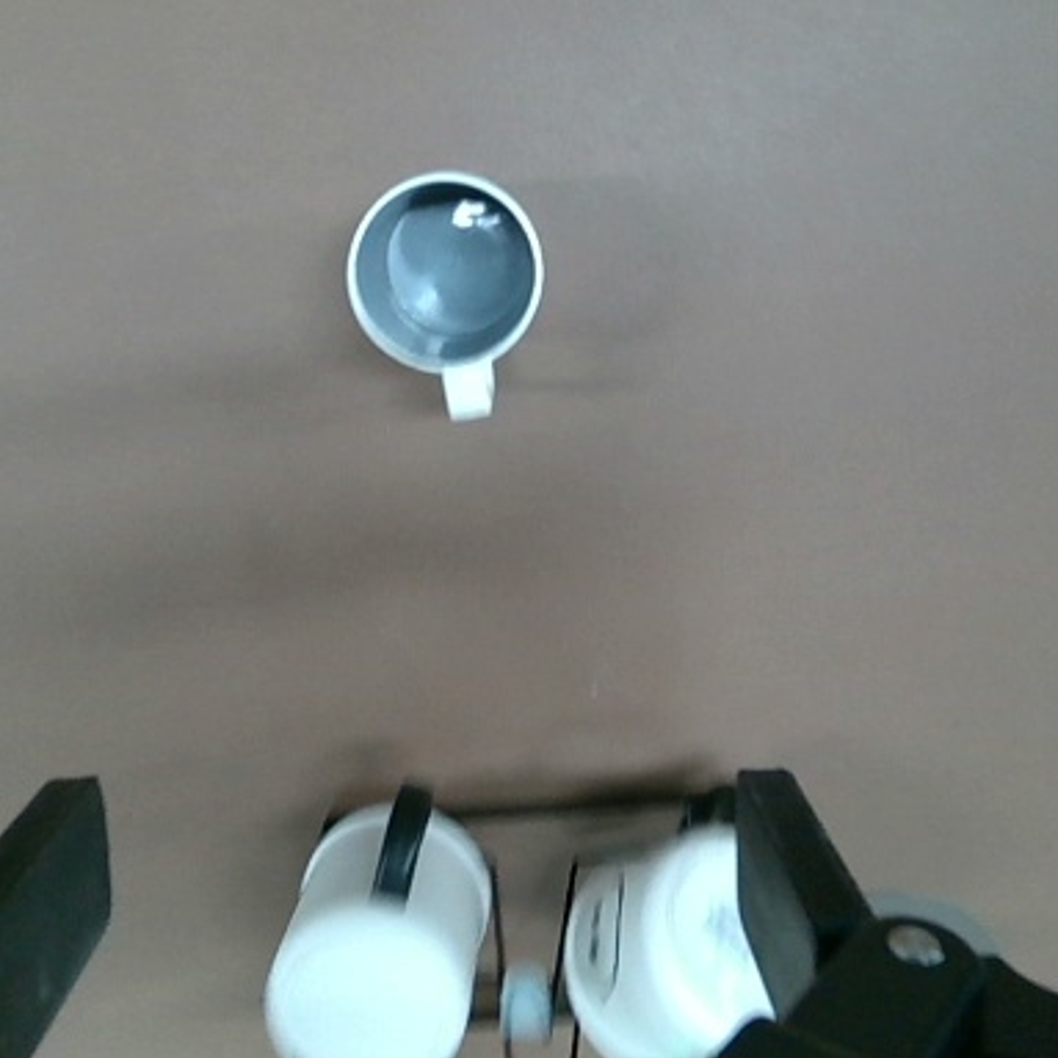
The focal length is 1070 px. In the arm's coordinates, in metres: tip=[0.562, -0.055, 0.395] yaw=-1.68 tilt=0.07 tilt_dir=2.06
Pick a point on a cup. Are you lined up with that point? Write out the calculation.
Cup: pixel (446, 272)
Going straight down, the gripper lands at: (509, 397)
Offset right in the picture ≈ -0.031 m
Offset up in the picture ≈ 0.065 m
Picture right, in the arm's axes = (cos(yaw), sin(yaw)) = (cos(-1.68), sin(-1.68)) = (-0.109, -0.994)
Picture up, in the arm's axes = (-sin(yaw), cos(yaw)) = (0.994, -0.109)
Move = offset right × picture right + offset up × picture up = -0.031 × (-0.109, -0.994) + 0.065 × (0.994, -0.109) = (0.068, 0.024) m
New position = tip + move = (0.562, -0.055) + (0.068, 0.024) = (0.630, -0.031) m
Distance to move = √(0.068² + 0.024²) = 0.072 m
Lined up (within 0.02 m)? 0.072 ≥ 0.02, so no
